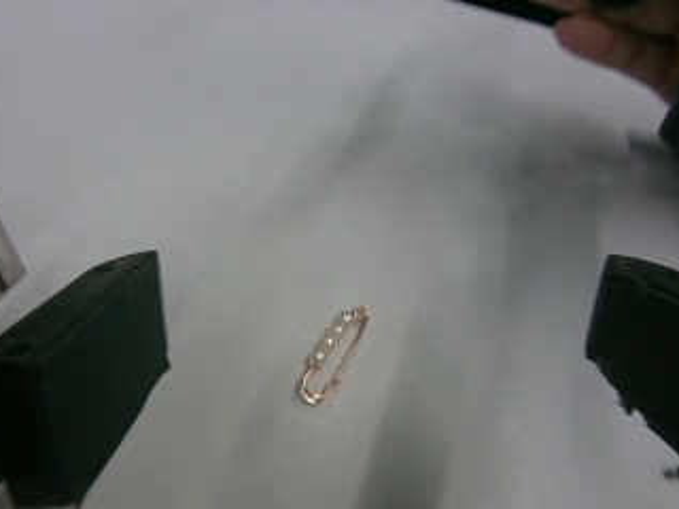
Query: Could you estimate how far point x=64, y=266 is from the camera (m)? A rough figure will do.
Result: 0.15 m.
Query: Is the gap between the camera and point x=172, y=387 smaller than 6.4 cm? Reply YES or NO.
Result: NO.
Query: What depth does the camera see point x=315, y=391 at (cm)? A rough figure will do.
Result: 14 cm.
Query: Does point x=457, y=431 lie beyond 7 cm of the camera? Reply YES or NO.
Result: YES.
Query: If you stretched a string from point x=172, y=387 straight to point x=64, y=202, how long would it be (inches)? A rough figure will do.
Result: 3 in.
